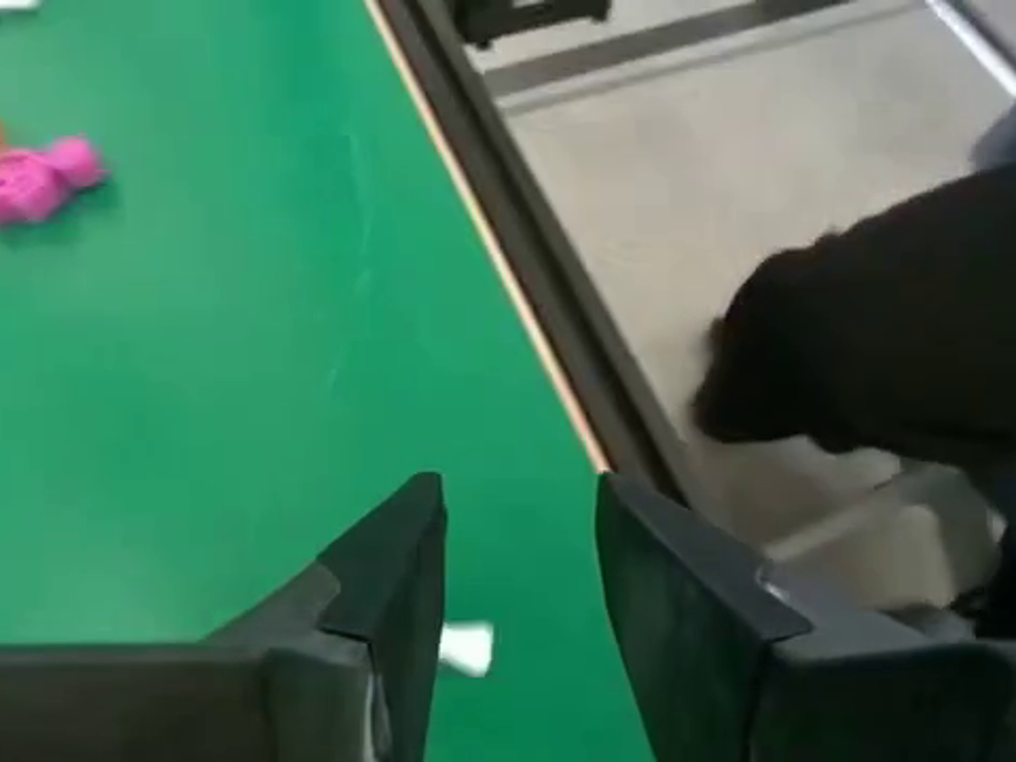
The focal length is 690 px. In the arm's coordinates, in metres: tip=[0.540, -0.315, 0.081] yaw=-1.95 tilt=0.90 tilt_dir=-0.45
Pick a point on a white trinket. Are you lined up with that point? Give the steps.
White trinket: pixel (466, 644)
Spot straight below the gripper: (481, 600)
Offset right in the image ≈ -0.004 m
Offset up in the image ≈ -0.010 m
Image right, in the arm's axes = (cos(yaw), sin(yaw)) = (cos(-1.95), sin(-1.95)) = (-0.370, -0.929)
Image up, in the arm's axes = (-sin(yaw), cos(yaw)) = (0.929, -0.370)
Move = offset right * image right + offset up * image up = -0.004 * (-0.370, -0.929) + (-0.010) * (0.929, -0.370) = (-0.008, 0.007) m
Target = tip + move = (0.540, -0.315) + (-0.008, 0.007) = (0.532, -0.308) m
Distance to move = sqrt((-0.008)^2 + 0.007^2) = 0.011 m
Lined up (within 0.02 m)? 0.011 < 0.02, so yes
